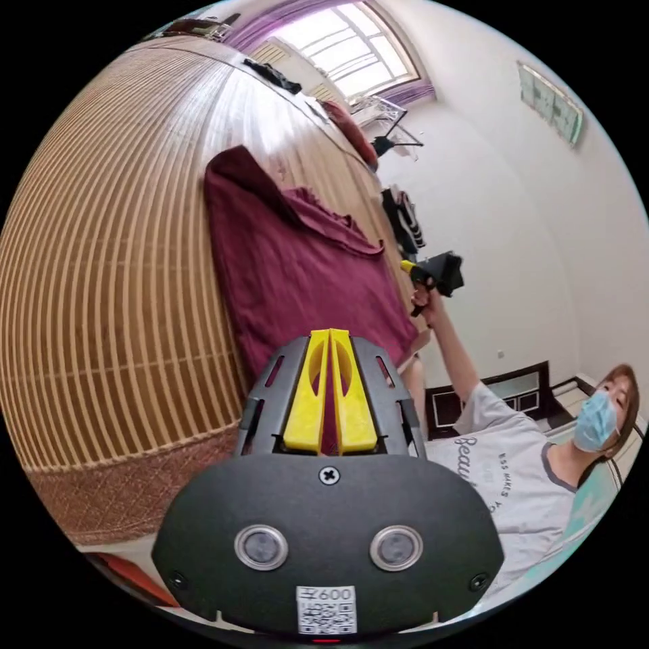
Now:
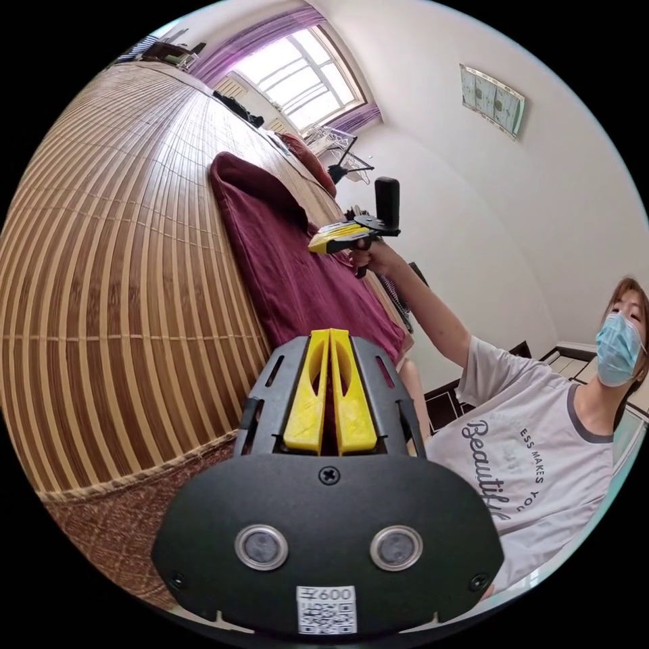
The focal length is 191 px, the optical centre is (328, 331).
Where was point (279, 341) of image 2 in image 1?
[251, 356]
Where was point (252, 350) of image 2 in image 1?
[221, 367]
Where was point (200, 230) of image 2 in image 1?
[183, 245]
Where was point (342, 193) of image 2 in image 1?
[385, 167]
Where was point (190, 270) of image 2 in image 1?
[169, 296]
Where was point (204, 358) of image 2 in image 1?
[176, 378]
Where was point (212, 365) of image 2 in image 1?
[183, 383]
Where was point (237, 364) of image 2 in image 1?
[205, 381]
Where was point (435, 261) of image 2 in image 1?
[474, 254]
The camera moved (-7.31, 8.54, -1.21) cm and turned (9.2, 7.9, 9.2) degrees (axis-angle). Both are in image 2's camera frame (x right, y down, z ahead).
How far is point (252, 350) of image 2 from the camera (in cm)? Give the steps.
Same point in image 1: (221, 367)
Lens distortion: too large to triangulate
Estimated depth: about 20.8 cm
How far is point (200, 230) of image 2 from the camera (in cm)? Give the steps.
Same point in image 1: (183, 245)
Lens distortion: too large to triangulate
Estimated depth: about 20.4 cm
